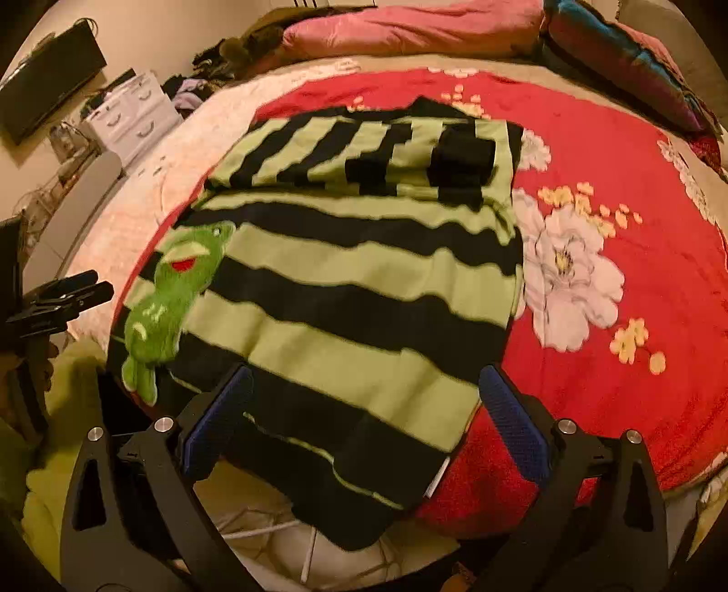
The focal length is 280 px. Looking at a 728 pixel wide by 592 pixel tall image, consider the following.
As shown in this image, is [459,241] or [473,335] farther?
[459,241]

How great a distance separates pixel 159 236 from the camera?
32.3 cm

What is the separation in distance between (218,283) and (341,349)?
0.135m

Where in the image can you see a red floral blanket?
[637, 283]

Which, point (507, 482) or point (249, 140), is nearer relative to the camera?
point (507, 482)

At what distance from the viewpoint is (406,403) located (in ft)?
0.486

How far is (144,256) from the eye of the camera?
310mm

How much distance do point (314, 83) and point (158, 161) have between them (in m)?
0.480

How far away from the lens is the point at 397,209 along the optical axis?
25.8 centimetres

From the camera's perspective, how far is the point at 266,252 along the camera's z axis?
0.849 ft

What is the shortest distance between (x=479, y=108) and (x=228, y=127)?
540 mm

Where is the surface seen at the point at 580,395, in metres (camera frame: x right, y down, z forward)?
(0.143, 0.069, 0.134)

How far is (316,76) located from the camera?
0.606 metres

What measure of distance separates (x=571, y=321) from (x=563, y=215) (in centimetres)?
12.2

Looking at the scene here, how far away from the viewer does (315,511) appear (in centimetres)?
12.9

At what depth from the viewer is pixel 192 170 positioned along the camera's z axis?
45.0 cm

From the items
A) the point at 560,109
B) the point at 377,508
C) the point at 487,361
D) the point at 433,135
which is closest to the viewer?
the point at 377,508

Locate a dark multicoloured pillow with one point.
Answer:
[627,59]

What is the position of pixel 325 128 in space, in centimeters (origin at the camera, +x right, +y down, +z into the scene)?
(-5.3, -22.6, 34.3)
